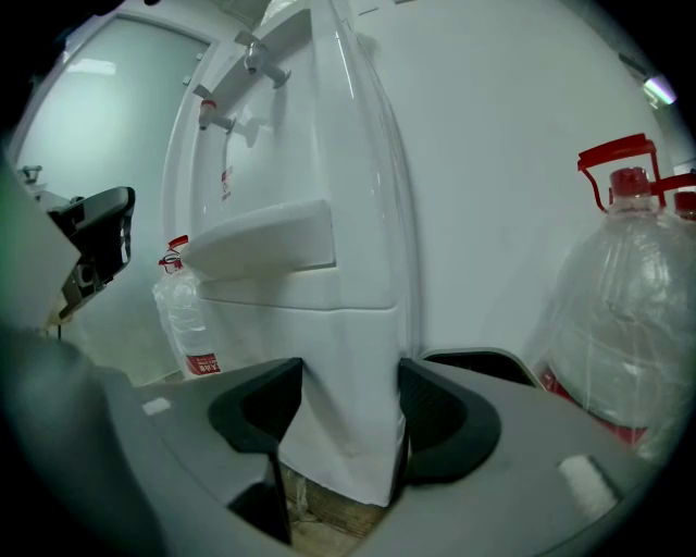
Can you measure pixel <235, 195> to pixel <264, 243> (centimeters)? Roughly 14.2 centimeters in a straight line.
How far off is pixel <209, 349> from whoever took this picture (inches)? I'd say 11.9 inches.
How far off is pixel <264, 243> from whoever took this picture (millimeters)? About 91 millimeters from the camera.
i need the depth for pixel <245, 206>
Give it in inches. Roughly 6.2 inches from the viewpoint.
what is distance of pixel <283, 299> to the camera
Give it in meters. 0.100 meters or so.
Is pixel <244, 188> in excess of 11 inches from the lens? Nope.
